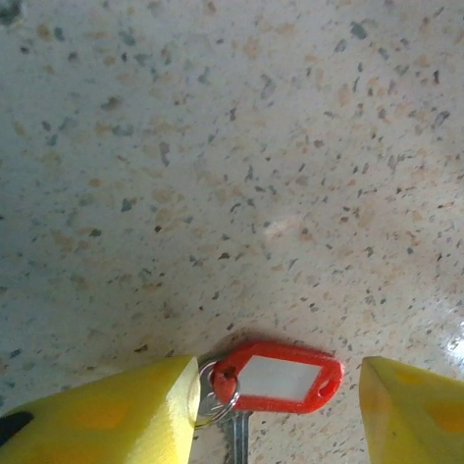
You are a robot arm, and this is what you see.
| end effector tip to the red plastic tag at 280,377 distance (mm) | 26 |
